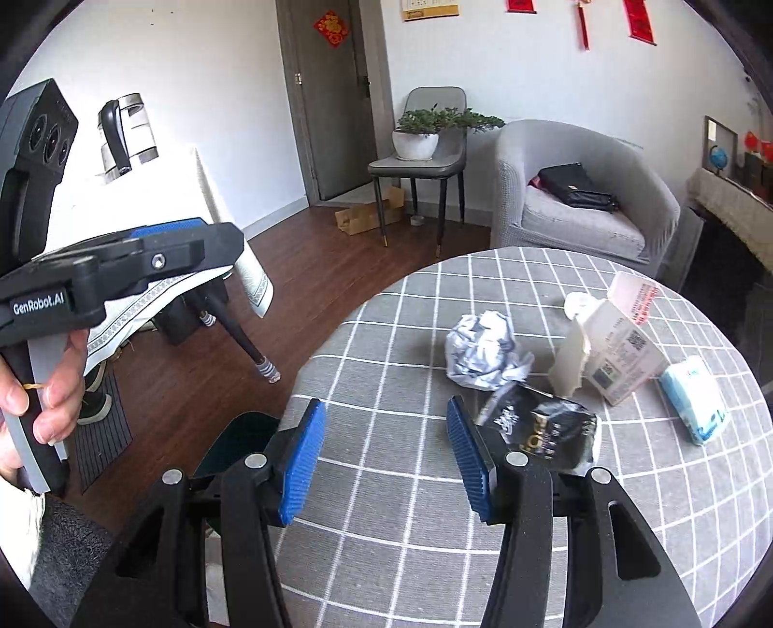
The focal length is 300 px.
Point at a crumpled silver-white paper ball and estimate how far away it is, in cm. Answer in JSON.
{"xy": [481, 355], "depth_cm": 16.8}
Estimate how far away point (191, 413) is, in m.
0.805
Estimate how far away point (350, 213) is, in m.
1.740
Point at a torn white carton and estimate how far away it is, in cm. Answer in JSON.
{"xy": [611, 348], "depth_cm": 14.1}
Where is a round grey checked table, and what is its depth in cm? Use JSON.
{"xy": [396, 483], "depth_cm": 14.7}
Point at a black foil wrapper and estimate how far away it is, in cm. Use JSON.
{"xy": [544, 428], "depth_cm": 14.4}
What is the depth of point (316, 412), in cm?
10.8
